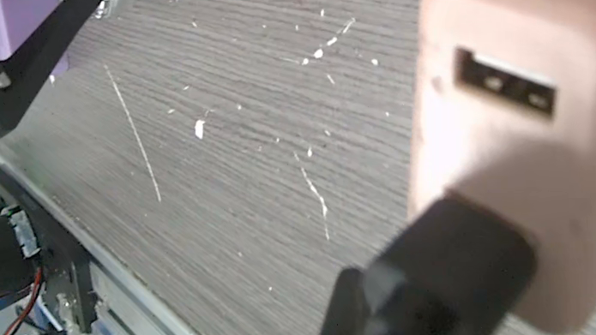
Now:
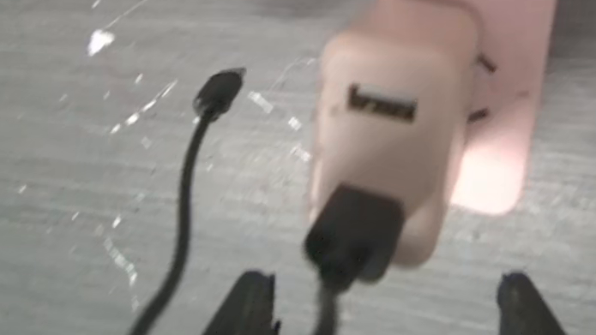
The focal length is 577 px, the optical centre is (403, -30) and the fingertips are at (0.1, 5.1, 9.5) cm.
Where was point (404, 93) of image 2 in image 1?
[538, 70]
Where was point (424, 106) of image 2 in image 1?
[569, 95]
